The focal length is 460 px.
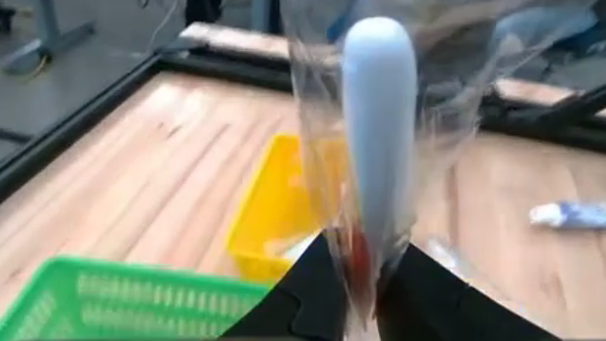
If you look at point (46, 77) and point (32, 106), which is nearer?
point (32, 106)

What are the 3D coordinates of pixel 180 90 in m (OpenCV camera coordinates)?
(-0.155, -0.101, 0.592)

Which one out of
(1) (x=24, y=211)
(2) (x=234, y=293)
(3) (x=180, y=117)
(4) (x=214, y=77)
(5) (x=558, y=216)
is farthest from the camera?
(4) (x=214, y=77)

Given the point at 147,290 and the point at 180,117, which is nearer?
the point at 147,290

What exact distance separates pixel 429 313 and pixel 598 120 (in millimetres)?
630

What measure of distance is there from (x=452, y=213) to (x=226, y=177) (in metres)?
0.223

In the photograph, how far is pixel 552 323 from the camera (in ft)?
1.128

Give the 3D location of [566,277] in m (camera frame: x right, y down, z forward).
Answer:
(0.225, 0.091, 0.383)

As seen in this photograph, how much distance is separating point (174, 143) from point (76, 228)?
0.475 ft

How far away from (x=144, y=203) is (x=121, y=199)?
0.84 inches

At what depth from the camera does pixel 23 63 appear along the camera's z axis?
8.067 ft

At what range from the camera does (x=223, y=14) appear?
270.3 cm

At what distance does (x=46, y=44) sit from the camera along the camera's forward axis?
255.1 cm

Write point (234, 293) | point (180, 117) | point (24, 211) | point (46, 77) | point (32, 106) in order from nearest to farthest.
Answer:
1. point (234, 293)
2. point (24, 211)
3. point (180, 117)
4. point (32, 106)
5. point (46, 77)

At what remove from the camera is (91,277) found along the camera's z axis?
290 mm

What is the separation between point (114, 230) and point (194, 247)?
0.230 feet

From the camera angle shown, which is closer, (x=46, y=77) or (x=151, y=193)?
(x=151, y=193)

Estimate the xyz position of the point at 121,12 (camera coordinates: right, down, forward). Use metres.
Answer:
(-1.207, -1.057, 3.116)

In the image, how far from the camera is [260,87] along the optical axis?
2.020ft

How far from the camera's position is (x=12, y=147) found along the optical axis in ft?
6.188

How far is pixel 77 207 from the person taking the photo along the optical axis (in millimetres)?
408

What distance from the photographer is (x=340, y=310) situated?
0.229 ft

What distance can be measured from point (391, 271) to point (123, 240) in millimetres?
342
